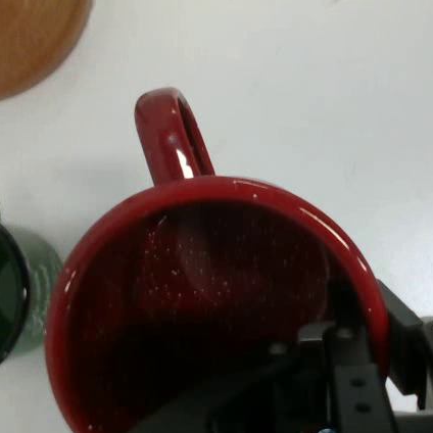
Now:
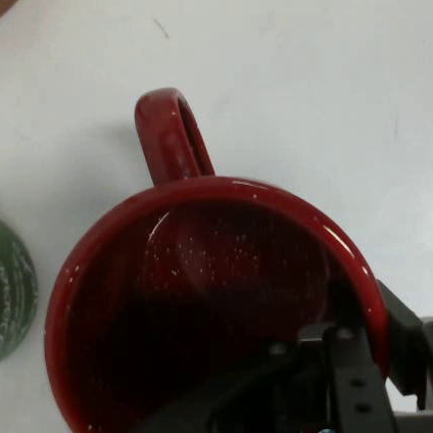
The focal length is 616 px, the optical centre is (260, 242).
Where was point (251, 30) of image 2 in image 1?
[244, 92]
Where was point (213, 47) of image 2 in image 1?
[214, 104]
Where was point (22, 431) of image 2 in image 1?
[49, 409]
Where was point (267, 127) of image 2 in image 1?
[255, 166]
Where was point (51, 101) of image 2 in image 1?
[85, 143]
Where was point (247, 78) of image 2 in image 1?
[240, 128]
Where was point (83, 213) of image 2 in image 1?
hidden
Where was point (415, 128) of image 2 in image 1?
[371, 170]
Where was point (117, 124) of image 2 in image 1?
[137, 161]
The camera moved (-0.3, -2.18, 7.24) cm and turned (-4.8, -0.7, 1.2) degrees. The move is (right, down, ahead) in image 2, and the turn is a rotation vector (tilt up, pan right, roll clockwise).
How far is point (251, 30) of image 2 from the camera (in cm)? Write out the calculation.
In image 1: (244, 92)
Lens distortion: small
Without the rotation = (244, 92) rotated by (4.8, 0.7, -1.2) degrees = (247, 36)
Parallax in y = 36 − 30 = 6 px, too small to triangulate
Depth by eye ≈ 28.9 cm
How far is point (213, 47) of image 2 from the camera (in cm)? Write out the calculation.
In image 1: (214, 104)
Lens distortion: small
Without the rotation = (214, 104) rotated by (4.8, 0.7, -1.2) degrees = (217, 50)
Parallax in x = 217 − 213 = 4 px, too small to triangulate
Depth by eye ≈ 28.9 cm
